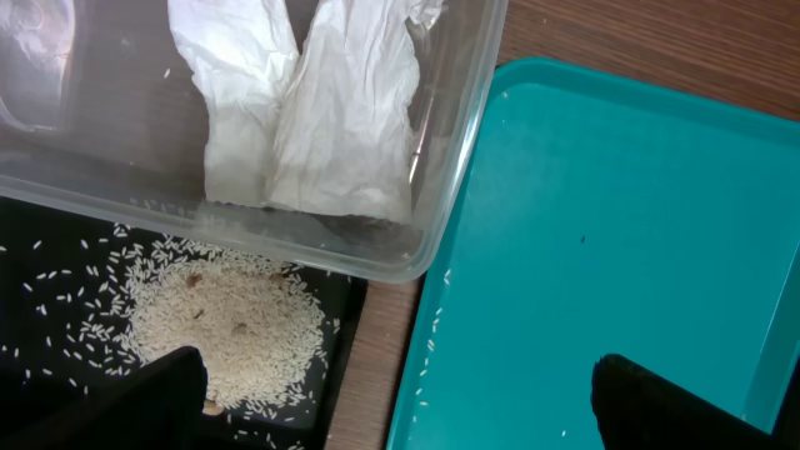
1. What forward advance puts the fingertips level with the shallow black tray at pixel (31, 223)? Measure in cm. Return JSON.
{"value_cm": 17.9}
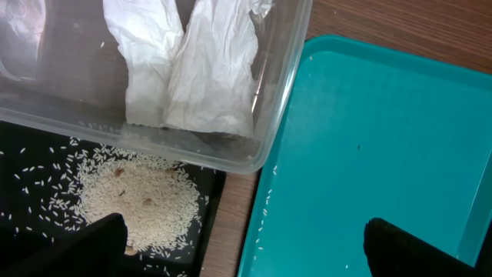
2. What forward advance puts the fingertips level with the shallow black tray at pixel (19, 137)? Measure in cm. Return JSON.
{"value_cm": 17.9}
